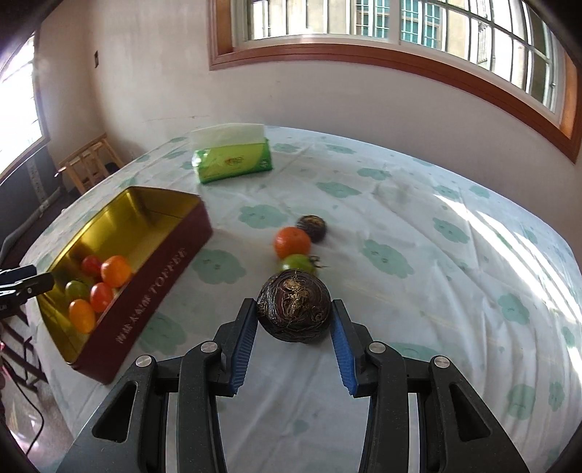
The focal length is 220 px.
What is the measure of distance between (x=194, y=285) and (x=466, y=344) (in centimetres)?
28.5

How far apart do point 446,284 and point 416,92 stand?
62.8 cm

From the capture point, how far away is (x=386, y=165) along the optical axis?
15.99 inches

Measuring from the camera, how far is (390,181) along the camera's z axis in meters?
0.359

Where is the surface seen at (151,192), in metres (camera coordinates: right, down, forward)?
(-0.200, -0.078, 0.268)

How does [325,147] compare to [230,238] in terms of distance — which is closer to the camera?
[230,238]

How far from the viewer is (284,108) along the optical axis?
0.750 metres

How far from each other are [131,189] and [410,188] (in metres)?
0.469

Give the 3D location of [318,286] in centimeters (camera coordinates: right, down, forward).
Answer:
(1.3, 2.0, 11.3)

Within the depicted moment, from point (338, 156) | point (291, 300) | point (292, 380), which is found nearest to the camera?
point (291, 300)

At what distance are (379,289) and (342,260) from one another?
5.2 centimetres

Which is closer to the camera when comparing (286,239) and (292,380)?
(292,380)

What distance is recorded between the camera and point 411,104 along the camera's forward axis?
52.4cm

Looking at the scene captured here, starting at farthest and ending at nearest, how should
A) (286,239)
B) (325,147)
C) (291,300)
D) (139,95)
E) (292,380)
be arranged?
(139,95) → (325,147) → (286,239) → (292,380) → (291,300)

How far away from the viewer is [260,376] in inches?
6.06

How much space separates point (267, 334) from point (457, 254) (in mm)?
256

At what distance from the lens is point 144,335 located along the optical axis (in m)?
0.171

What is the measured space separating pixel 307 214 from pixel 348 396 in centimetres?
22.0

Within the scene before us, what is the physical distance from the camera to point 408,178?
0.374 meters

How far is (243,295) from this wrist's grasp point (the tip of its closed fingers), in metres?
0.093

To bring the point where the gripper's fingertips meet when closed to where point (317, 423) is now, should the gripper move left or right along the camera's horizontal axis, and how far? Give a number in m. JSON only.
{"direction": "right", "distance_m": 0.018}

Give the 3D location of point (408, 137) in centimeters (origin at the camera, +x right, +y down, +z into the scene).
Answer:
(38.2, -35.8, 59.8)

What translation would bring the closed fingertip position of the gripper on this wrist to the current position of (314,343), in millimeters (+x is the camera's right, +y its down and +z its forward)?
(17, 44, 45)

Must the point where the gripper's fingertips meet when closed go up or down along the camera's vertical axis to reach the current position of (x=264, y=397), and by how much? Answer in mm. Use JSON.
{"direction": "down", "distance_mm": 78}

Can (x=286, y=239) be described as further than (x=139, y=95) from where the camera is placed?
No

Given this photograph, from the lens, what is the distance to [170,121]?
3.554 ft

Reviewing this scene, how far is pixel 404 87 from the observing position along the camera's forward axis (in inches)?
19.59
